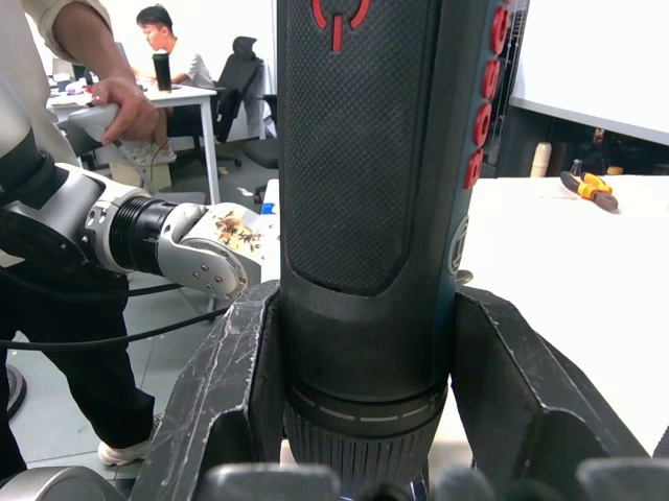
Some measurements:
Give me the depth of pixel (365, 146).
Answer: 6.3 cm.
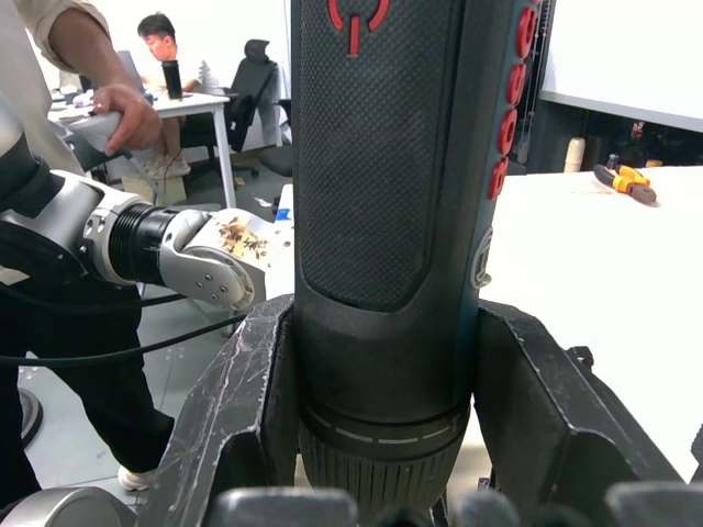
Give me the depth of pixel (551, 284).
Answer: 40.4 cm.
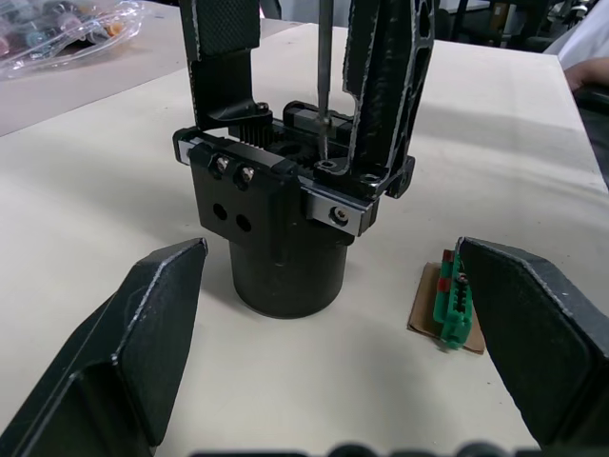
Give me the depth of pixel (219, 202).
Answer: 11.5 cm.
